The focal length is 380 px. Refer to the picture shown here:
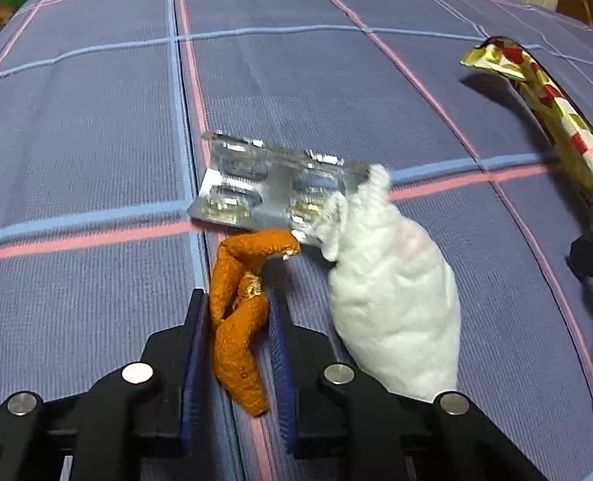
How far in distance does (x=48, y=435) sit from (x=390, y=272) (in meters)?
0.095

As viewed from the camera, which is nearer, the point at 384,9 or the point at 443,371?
the point at 443,371

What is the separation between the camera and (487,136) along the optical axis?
209mm

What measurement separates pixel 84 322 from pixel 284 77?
0.573 feet

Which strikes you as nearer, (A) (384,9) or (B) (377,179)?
(B) (377,179)

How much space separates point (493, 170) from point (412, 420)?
0.164m

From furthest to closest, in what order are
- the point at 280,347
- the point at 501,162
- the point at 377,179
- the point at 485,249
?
1. the point at 501,162
2. the point at 485,249
3. the point at 377,179
4. the point at 280,347

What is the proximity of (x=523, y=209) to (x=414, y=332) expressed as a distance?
0.121 meters

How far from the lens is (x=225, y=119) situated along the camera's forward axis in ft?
0.605

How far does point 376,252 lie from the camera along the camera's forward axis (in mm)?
108

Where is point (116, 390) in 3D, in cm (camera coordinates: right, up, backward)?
(-3.6, -3.2, -6.8)

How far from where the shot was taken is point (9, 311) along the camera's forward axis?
0.111m

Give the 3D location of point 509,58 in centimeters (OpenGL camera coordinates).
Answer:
(15.0, 11.8, -20.6)

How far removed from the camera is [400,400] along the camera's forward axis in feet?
0.260

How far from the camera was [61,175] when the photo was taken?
15.1 centimetres

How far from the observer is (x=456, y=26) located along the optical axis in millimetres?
318

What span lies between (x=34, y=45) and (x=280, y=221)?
26.7 cm

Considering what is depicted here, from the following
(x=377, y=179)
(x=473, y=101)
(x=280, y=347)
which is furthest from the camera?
(x=473, y=101)

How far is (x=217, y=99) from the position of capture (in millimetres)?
193

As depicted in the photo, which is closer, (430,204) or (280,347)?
(280,347)

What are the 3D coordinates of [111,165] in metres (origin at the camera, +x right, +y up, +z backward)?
(-0.085, 0.034, -0.158)

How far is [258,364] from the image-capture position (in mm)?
119

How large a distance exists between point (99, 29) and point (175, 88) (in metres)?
0.126
